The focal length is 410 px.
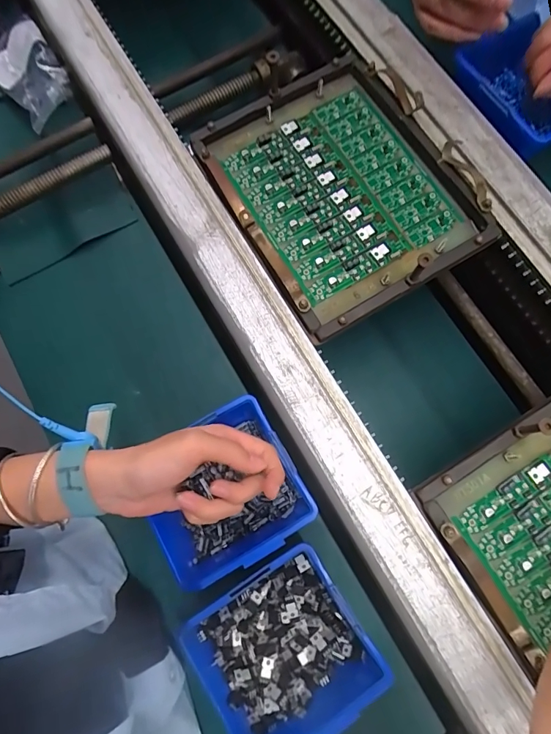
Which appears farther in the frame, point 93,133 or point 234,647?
point 93,133

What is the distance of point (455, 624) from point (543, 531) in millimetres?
91

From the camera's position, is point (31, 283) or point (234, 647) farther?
point (31, 283)

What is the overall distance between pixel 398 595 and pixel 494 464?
0.116m

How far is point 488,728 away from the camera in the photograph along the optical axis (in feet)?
0.844

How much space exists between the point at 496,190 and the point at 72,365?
1.542 feet

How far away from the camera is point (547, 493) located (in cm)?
29.7

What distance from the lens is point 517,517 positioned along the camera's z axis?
0.963 ft

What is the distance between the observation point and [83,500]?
0.269 metres

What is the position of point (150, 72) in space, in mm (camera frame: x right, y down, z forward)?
(-167, -393, 549)

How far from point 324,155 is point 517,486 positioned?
0.312 meters

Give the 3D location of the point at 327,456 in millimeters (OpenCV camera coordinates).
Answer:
(37, 65, 299)

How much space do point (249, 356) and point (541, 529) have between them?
24.4 cm

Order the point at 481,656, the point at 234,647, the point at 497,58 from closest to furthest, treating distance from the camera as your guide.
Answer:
1. the point at 481,656
2. the point at 234,647
3. the point at 497,58

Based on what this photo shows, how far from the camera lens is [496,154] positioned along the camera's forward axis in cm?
34.7

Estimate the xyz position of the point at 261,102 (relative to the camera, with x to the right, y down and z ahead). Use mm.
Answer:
(-12, -233, 362)

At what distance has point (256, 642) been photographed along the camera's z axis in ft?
1.169

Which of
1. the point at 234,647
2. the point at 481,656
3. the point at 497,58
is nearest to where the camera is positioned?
the point at 481,656

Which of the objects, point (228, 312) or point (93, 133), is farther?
point (93, 133)

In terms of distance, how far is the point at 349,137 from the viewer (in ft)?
1.218

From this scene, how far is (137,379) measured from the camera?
0.508 meters

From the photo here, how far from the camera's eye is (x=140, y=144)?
1.182 feet

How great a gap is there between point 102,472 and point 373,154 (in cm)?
34.1
